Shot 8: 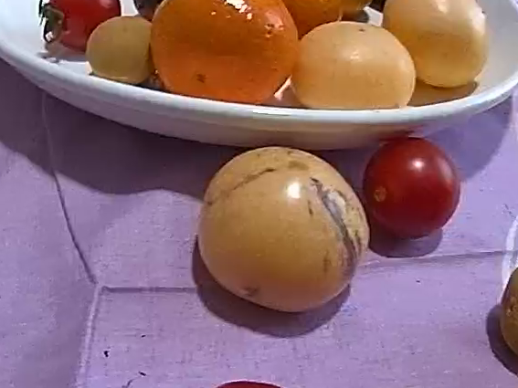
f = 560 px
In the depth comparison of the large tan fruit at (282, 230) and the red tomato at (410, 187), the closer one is the large tan fruit.
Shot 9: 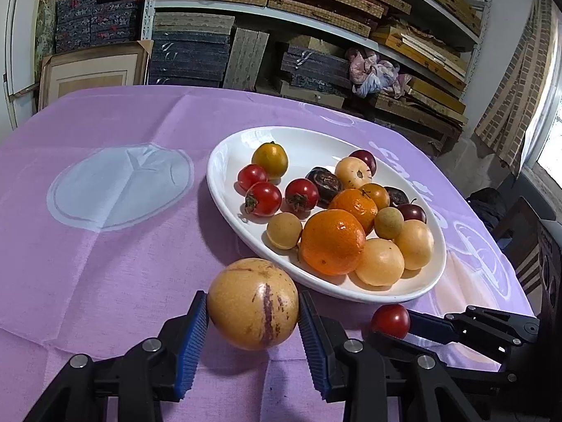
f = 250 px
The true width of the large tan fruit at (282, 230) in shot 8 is 4 cm.
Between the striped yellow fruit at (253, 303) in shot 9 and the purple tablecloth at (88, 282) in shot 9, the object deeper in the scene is the purple tablecloth.
